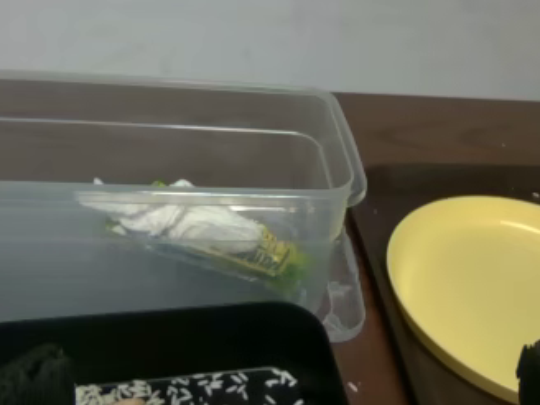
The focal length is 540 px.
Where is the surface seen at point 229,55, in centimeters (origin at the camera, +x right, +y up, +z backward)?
(-4.3, 15.9, -57.4)

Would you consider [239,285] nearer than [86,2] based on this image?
Yes

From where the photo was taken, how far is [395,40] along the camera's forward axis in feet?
1.886

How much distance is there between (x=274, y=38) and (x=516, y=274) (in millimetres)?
348

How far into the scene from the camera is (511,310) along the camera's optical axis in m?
0.330

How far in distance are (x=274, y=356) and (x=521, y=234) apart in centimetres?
22.1

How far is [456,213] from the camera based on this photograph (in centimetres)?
39.4

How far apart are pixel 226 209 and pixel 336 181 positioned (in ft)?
0.228

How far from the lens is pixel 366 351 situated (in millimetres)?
302

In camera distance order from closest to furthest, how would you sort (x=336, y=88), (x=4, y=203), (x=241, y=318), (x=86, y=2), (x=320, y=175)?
(x=4, y=203)
(x=241, y=318)
(x=320, y=175)
(x=86, y=2)
(x=336, y=88)

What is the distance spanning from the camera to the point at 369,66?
0.591 metres

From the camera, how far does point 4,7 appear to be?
0.533 meters

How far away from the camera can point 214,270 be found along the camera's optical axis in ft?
0.914

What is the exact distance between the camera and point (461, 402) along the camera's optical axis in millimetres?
276

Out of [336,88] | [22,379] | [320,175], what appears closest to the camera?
[22,379]

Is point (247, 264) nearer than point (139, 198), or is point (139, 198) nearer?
point (139, 198)

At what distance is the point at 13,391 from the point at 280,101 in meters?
0.289

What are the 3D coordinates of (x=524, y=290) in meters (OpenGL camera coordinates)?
(0.167, -0.058, -0.345)

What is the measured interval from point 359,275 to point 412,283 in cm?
3.6

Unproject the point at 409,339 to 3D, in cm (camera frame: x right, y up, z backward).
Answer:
(8.0, -7.9, -30.6)

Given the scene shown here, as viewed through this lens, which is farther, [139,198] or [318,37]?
[318,37]

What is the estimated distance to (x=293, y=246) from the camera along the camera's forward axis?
27.4cm

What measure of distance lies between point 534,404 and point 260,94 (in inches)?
11.39
